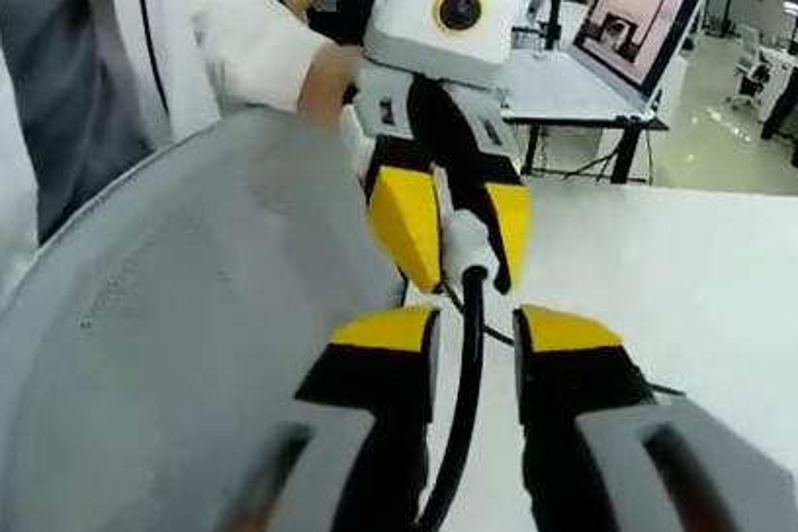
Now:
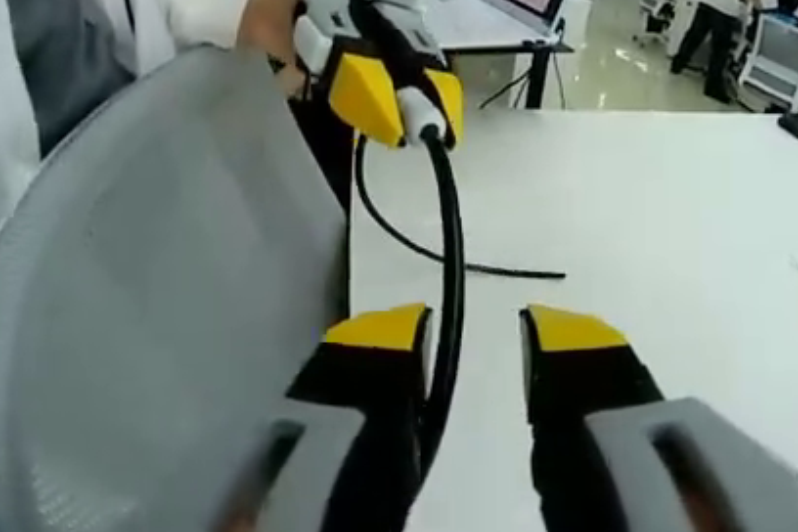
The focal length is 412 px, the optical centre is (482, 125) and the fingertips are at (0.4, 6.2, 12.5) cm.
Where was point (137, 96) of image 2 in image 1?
[171, 164]
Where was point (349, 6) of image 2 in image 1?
[408, 91]
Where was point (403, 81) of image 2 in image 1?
[458, 197]
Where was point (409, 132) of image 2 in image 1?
[449, 275]
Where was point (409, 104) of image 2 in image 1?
[455, 236]
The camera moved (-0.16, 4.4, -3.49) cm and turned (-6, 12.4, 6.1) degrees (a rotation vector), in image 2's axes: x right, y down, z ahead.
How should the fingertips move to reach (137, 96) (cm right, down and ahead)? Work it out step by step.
Same point in image 1: (171, 164)
Lens distortion: too large to triangulate
Estimated depth ≈ 19.5 cm
Right of the camera ≈ -22.1 cm
Down from the camera ≈ -1.8 cm
Offset = (right, down, depth) - fingertips = (-22.1, -1.8, 19.5) - (0.4, 6.2, 12.5) = (-22.5, -8.0, 7.0) cm
Would closing now pinch that exact spot? no
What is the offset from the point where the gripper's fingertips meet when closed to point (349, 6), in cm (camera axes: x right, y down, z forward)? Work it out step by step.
Same point in image 1: (408, 91)
Lens distortion: too large to triangulate
Estimated depth ≈ 22.5 cm
Right of the camera ≈ -7.8 cm
Down from the camera ≈ -6.9 cm
Offset = (right, down, depth) - fingertips = (-7.8, -6.9, 22.5) - (0.4, 6.2, 12.5) = (-8.2, -13.1, 10.0) cm
Would closing now pinch that exact spot? no
